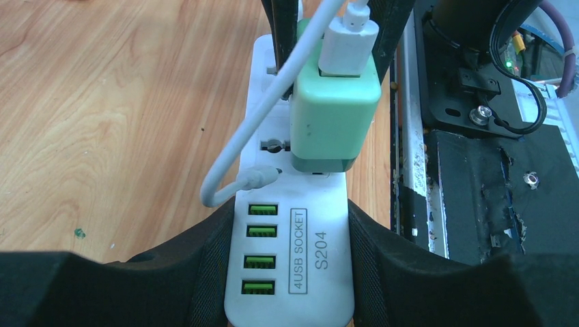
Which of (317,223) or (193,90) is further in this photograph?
(193,90)

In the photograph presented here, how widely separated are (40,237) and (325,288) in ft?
0.440

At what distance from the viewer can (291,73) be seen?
89 millimetres

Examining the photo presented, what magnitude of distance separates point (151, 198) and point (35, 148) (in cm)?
7.0

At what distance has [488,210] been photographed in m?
0.176

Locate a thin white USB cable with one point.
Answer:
(235, 146)

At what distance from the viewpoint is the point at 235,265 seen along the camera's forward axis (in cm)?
11.3

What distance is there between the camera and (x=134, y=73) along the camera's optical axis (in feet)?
0.621

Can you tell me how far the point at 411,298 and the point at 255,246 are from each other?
0.067 metres

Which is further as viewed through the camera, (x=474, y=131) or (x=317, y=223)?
(x=474, y=131)

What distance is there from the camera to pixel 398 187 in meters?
0.180

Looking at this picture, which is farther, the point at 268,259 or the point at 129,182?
the point at 129,182

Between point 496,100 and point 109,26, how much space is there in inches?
11.10

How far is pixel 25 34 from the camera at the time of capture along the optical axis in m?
0.192

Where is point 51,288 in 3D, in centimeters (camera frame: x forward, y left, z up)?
(3.6, 3.0, -1.5)

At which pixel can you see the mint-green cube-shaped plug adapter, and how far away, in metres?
(334, 116), 0.092 metres

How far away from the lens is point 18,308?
0.033m

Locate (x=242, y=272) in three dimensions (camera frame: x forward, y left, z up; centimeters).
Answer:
(11.2, 2.0, -4.0)

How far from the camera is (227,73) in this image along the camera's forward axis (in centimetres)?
19.9
